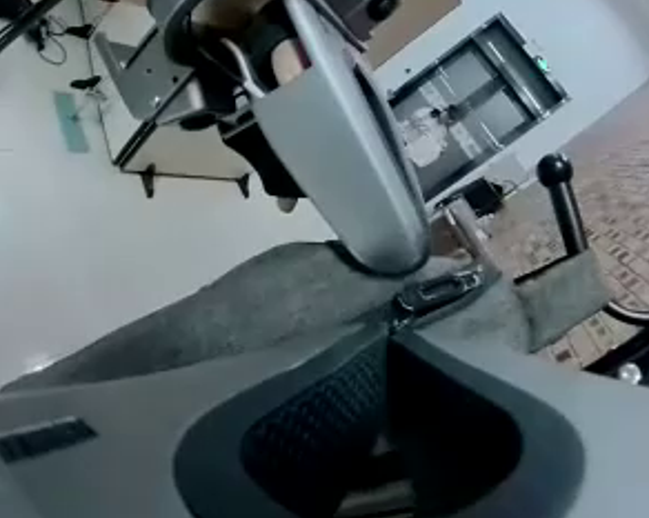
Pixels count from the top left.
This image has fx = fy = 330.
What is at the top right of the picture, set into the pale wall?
A glass-panelled double door
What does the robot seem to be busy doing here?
Handling a piece of grey fabric
Is the spot at (438, 292) further back in the scene than point (147, 263)? True or false?
False.
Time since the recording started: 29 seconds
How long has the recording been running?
The recording has been running for 29 seconds.
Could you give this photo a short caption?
Tilted close-up of grey fabric in a room
The spot at (438, 292) from point (627, 41), distance? (Unit: meters) Reply in plain English.
approx 5.92 meters
Given 3 meters, is point (490, 107) nearer the camera than that? True or false?
False.
